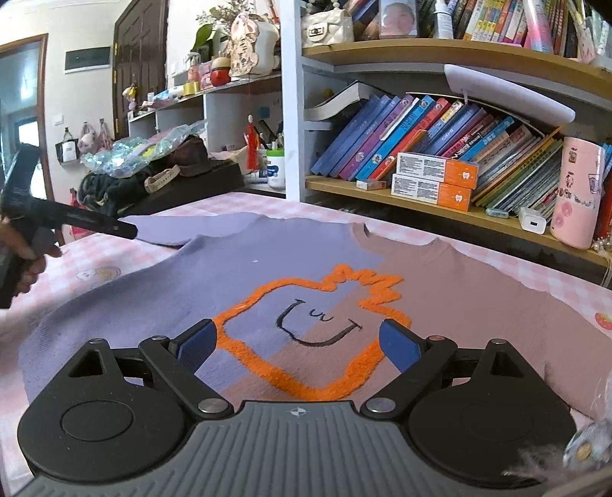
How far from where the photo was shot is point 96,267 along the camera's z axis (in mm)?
335

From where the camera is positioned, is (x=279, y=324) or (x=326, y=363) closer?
(x=326, y=363)

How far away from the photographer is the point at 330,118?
575mm

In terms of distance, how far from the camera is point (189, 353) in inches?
3.75

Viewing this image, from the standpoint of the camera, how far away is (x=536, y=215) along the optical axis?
321 mm

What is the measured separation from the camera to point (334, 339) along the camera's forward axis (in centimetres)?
21.0

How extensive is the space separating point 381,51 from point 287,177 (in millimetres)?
331

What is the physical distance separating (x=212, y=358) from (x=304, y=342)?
0.068 meters

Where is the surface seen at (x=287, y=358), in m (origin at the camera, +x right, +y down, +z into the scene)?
(-0.006, 0.072, 0.190)

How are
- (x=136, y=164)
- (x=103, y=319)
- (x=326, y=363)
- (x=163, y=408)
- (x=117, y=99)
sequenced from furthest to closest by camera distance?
(x=117, y=99)
(x=136, y=164)
(x=103, y=319)
(x=326, y=363)
(x=163, y=408)

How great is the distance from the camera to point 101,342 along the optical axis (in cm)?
7.5

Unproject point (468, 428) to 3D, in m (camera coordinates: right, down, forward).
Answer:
(0.035, 0.035, 0.043)

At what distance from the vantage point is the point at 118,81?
1792mm

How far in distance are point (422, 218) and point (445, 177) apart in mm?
97

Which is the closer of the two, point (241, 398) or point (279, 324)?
point (241, 398)

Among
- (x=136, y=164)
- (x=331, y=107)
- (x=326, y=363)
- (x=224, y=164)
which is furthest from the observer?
(x=224, y=164)

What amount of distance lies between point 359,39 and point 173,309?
578 millimetres

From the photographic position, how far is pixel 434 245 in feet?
1.104

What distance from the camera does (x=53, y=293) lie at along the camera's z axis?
0.882 feet

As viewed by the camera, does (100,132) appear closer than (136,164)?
No

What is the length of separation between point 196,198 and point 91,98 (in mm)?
2343

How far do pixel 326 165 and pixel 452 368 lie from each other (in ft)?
1.953

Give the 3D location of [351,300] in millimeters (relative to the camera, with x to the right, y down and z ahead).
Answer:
(50, 41, 256)
